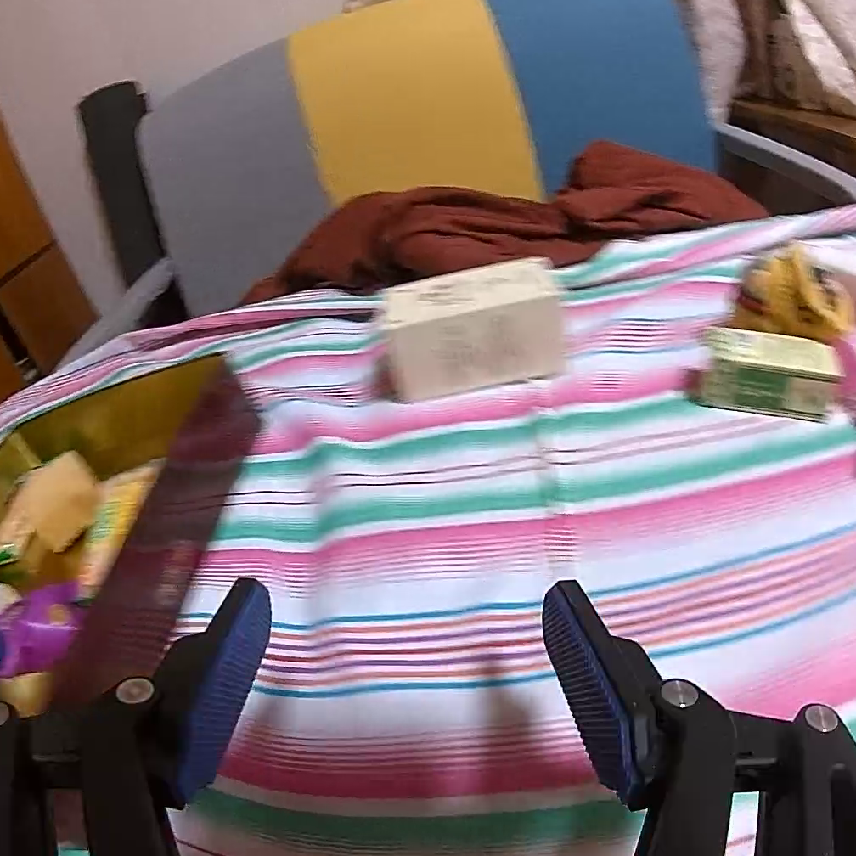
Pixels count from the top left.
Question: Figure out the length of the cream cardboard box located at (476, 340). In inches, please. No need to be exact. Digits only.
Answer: 4

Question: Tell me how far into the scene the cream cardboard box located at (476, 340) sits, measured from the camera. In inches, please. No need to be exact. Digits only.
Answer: 10

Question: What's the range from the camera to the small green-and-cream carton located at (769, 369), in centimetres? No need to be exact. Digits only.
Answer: 20

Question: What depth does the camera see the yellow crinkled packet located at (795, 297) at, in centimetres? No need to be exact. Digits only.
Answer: 21

